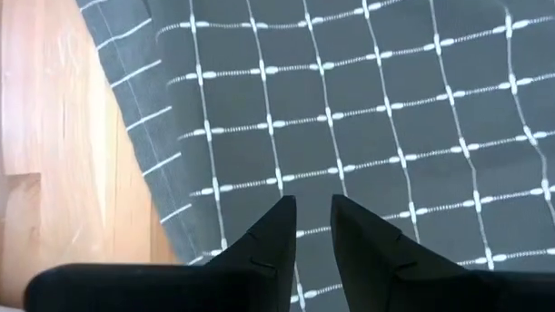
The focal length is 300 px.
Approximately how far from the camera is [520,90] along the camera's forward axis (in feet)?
0.56

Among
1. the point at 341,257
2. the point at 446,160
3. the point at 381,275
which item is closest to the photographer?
the point at 381,275

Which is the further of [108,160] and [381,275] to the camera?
[108,160]

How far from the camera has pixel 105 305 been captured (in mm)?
36

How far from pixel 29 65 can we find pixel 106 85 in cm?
5.9

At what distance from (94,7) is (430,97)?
8.96 inches

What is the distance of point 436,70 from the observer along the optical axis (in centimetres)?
17.5

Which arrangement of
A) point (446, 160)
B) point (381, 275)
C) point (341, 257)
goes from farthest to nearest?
point (446, 160) > point (341, 257) > point (381, 275)

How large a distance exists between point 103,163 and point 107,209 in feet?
0.10

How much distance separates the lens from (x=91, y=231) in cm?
18.1

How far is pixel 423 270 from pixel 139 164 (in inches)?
6.82

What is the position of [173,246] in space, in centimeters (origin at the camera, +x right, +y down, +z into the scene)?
(-6.2, 5.4, 17.5)

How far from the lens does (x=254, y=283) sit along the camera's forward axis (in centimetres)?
3.8

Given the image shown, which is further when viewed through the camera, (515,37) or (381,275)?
(515,37)

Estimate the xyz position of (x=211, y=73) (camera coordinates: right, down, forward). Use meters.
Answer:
(-0.042, -0.052, 0.188)

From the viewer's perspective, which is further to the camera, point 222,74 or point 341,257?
point 222,74

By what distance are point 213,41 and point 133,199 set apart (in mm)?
112

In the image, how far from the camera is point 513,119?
168 mm

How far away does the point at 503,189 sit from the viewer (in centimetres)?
16.3

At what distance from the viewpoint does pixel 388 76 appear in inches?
6.91

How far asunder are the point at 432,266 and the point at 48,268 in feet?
0.72

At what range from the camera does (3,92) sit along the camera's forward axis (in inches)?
7.83

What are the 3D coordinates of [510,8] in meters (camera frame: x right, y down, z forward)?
(0.140, -0.089, 0.177)
